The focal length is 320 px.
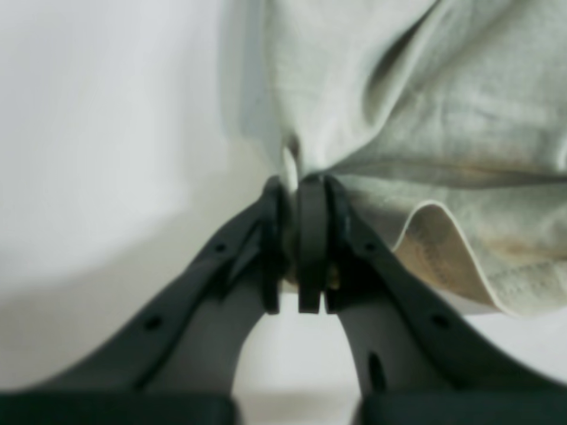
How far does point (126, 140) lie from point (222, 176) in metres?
0.05

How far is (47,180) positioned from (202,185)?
7.7cm

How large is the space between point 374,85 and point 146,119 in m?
0.10

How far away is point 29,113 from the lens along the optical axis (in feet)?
0.51

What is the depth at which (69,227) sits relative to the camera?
14.9cm

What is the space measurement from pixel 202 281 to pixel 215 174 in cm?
7.1

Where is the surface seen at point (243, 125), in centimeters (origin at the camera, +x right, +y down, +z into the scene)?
(-1.6, -3.6, 13.3)

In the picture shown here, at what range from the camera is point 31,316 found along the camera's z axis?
0.503 ft

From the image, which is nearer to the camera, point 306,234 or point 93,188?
point 306,234

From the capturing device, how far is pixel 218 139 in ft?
0.44

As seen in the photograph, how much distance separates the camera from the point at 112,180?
0.15m

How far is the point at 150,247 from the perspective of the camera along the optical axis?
0.461 feet

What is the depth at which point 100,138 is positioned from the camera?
5.81 inches

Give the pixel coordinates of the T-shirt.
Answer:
[477,147]

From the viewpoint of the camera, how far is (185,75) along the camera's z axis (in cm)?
14.0

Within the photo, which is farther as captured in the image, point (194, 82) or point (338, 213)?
point (194, 82)

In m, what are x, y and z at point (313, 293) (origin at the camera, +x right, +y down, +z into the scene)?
(0.009, 0.024, 0.095)
